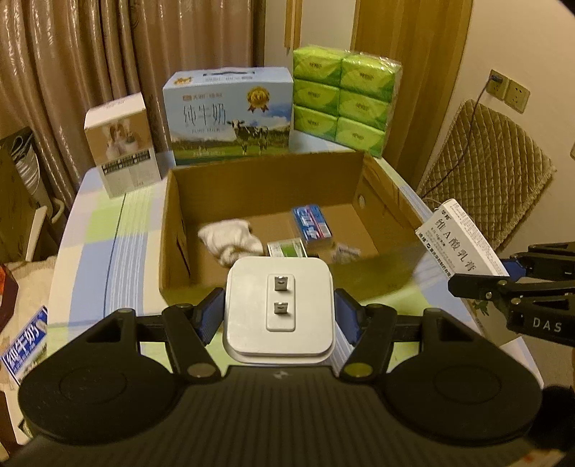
Is pixel (217,282) in excess of 790 millimetres from the lens?
Answer: no
Is pixel (213,295) more remote from the camera than pixel (401,272)?
Answer: no
Which of these two is further from the camera: pixel (194,86), pixel (329,45)?
Answer: pixel (329,45)
